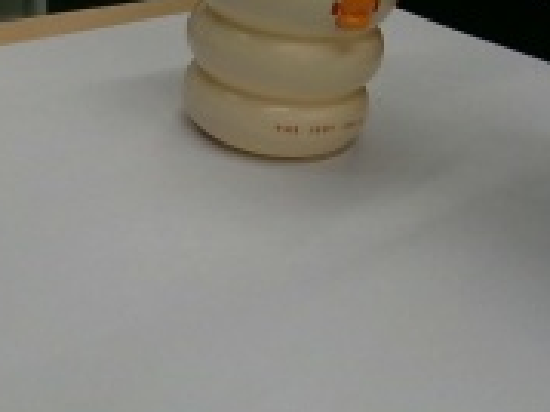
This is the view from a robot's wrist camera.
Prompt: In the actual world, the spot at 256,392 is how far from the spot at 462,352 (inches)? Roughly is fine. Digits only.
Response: 3

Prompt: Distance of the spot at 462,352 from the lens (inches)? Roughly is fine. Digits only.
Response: 10

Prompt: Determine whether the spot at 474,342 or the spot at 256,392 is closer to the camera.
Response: spot at 256,392

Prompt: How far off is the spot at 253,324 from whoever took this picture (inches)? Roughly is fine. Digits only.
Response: 10

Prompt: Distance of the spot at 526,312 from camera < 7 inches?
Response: No.

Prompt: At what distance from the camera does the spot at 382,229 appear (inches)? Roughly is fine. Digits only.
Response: 12

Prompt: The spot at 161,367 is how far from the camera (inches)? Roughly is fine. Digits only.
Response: 9

